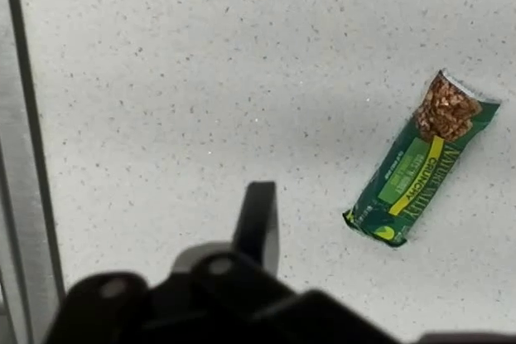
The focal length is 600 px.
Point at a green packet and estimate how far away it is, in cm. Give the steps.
Position in the image: (455, 112)
Endpoints: (371, 236), (469, 90)
Size in pixels = √((469 - 371)² + (236 - 90)²) = 176 px
True size ≈ 12.5 cm
Depth = focal length × true size / size in pixels = 600 × 12.5 / 176 = 42.6 cm
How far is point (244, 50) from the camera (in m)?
0.400
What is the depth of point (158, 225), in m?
0.459
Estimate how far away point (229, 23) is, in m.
0.392
